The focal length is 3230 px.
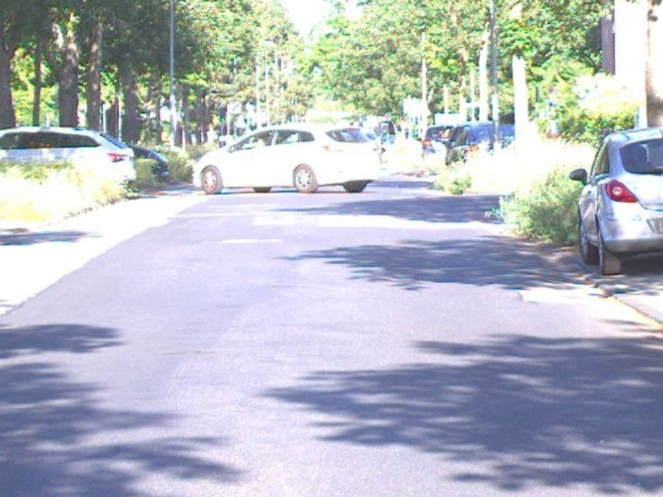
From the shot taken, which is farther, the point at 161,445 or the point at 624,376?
the point at 624,376

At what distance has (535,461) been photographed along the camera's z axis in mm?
14559

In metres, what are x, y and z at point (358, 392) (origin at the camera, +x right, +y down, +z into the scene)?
(0.15, 0.80, 18.02)

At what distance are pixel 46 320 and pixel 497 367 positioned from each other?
6008 millimetres

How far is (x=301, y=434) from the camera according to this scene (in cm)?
1560

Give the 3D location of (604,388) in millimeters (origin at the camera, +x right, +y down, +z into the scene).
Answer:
(1606, 818, 19041)

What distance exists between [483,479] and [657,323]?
11.5 meters

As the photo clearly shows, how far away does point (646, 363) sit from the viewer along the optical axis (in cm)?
2104

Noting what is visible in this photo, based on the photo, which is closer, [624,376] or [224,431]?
[224,431]

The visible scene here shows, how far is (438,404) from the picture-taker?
1736cm

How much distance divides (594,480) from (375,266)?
18538 mm

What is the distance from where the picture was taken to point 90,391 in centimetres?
1829

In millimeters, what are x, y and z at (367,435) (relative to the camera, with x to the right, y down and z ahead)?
(175, 897, 15699)

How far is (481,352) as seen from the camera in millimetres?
21296

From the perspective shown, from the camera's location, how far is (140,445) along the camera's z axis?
15.2m

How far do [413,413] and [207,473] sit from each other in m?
3.07

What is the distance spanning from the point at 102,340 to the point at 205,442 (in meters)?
7.38

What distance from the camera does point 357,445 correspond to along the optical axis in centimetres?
1512

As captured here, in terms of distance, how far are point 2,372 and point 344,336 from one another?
10.6 feet

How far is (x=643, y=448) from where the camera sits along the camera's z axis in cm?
1549
